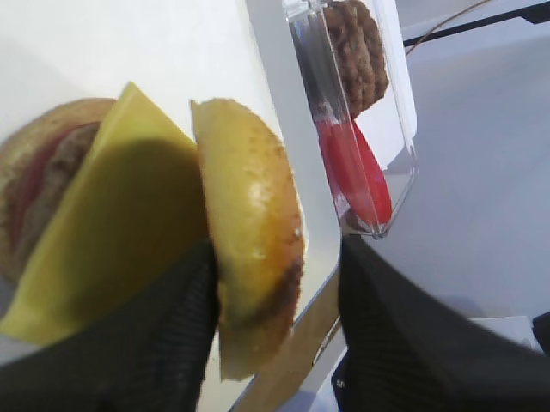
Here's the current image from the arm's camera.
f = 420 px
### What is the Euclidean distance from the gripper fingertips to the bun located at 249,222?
around 26mm

